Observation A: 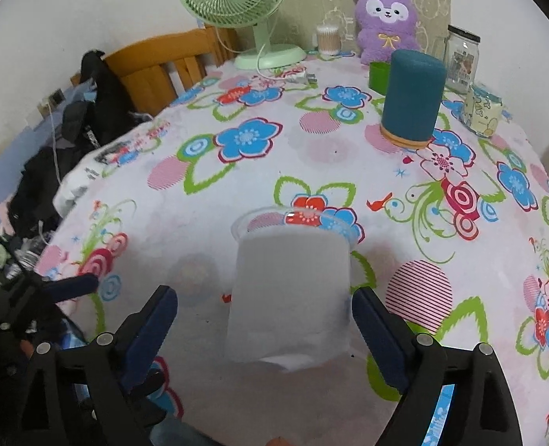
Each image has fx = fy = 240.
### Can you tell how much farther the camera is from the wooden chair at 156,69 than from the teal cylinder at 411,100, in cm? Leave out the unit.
45.3

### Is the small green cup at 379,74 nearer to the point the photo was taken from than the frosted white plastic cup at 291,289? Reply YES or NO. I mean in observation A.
NO

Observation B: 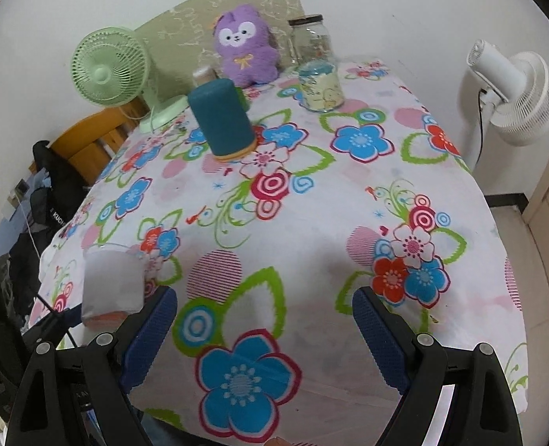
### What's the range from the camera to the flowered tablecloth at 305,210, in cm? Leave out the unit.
23.6

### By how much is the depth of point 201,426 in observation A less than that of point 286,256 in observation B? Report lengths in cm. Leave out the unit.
9.7

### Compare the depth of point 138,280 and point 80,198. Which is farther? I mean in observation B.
point 80,198

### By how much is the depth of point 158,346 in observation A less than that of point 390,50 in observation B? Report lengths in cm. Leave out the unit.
38.1

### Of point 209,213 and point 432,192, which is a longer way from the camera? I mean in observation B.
point 209,213

